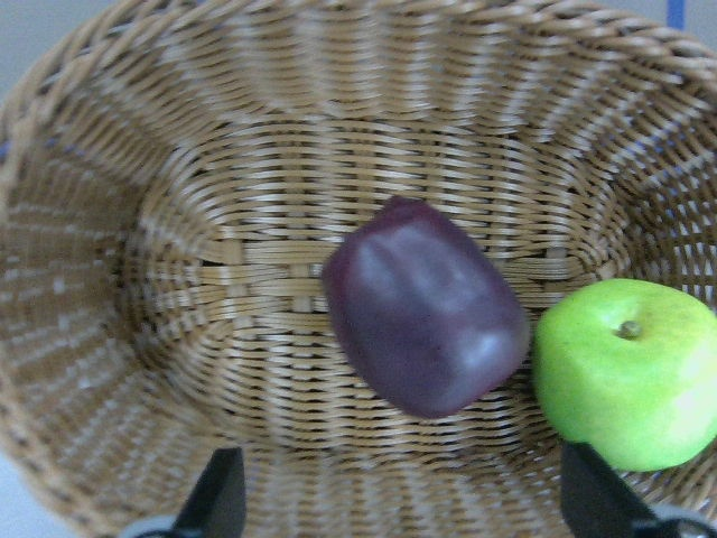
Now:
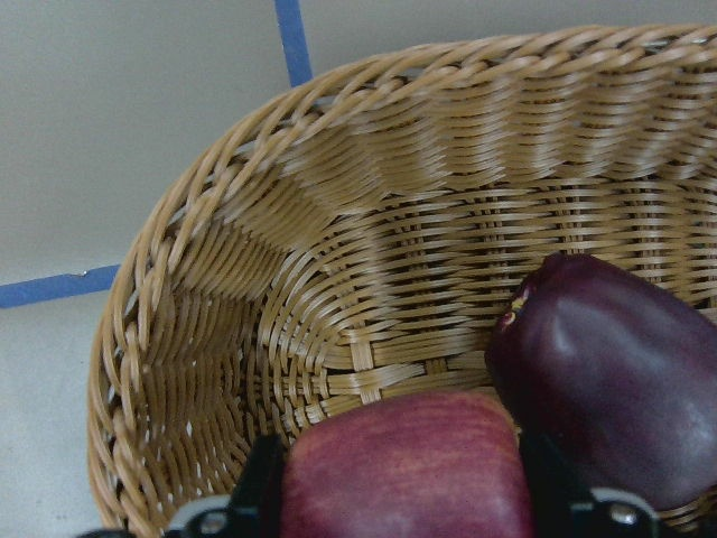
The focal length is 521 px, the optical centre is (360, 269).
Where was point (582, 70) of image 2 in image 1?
[432, 10]
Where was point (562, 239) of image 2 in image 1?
[426, 177]
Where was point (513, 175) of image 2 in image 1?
[390, 112]
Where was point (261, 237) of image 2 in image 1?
[143, 120]
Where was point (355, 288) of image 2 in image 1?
[234, 190]
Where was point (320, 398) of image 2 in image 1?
[191, 285]
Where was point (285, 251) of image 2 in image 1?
[171, 145]
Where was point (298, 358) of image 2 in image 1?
[173, 245]
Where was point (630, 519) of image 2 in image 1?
on the gripper
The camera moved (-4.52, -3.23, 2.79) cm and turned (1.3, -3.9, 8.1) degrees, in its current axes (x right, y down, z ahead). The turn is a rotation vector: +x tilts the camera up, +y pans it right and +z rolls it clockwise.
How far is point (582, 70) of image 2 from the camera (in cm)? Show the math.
Match in image 1: (432, 10)
Lens distortion: small
Corrected for the turn = (432, 10) rotated by (-1.3, 3.9, -8.1) degrees = (431, 12)
Disparity in x = 431 - 582 = -151 px
Pixels from centre = 431 - 360 = 71 px
Depth = (focal length * move right - pixels from centre * move ahead) / disparity = (521 * (-4.52) - 71 * 2.79) / (-151) = (-2354.92 - 198.09) / (-151) = -2553.01 / (-151) = 16.9 cm
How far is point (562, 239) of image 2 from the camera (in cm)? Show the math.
Match in image 1: (426, 177)
Lens distortion: small
Corrected for the turn = (426, 177) rotated by (-1.3, 3.9, -8.1) degrees = (449, 177)
Disparity in x = 449 - 562 = -113 px
Pixels from centre = 449 - 360 = 89 px
Depth = (focal length * move right - pixels from centre * move ahead) / disparity = (521 * (-4.52) - 89 * 2.79) / (-113) = (-2354.92 - 248.31) / (-113) = -2603.23 / (-113) = 23.0 cm
